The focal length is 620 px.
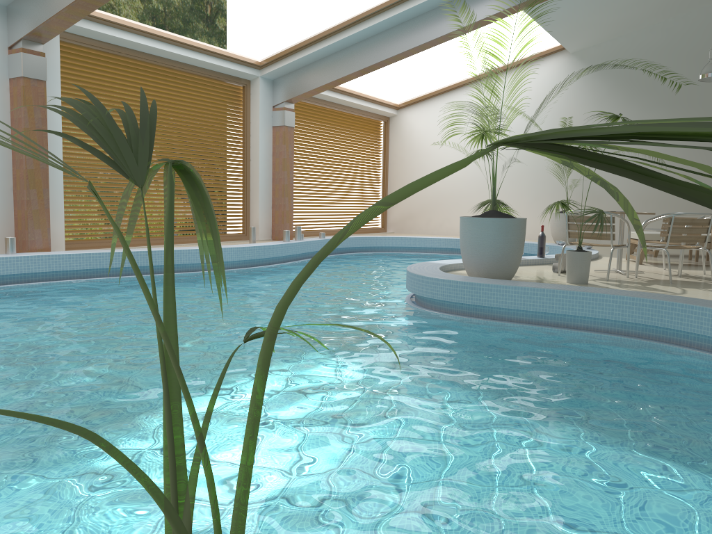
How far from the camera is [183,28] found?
21109 millimetres

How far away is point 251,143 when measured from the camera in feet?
38.3

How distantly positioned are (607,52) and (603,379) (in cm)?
1151

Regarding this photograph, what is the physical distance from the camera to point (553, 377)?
3690 mm

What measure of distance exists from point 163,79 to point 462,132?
755cm

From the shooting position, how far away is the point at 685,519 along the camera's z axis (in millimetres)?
2032

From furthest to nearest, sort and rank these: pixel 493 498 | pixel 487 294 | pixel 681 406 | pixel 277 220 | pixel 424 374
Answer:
pixel 277 220 > pixel 487 294 > pixel 424 374 > pixel 681 406 > pixel 493 498

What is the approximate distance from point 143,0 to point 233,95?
34.9 ft

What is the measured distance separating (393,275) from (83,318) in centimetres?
458

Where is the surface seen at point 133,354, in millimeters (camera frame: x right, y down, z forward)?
(-1454, 571, 4036)

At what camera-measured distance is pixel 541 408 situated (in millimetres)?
3124

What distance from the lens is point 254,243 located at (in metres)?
10.5

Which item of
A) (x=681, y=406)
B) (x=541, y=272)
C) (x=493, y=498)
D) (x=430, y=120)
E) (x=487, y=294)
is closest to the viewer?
(x=493, y=498)

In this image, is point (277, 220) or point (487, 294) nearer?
point (487, 294)

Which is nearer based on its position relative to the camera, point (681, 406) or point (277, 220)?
point (681, 406)

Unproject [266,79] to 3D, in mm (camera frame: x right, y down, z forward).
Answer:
(-1682, -3528, 11610)

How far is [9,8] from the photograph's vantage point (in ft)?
24.6

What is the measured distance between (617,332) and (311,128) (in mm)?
9972

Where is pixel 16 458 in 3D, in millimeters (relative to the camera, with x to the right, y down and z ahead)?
(-1318, 743, 2392)

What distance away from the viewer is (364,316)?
5587 mm

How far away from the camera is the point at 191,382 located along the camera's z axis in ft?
11.3

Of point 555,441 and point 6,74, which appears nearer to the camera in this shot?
point 555,441

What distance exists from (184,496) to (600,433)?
280 cm
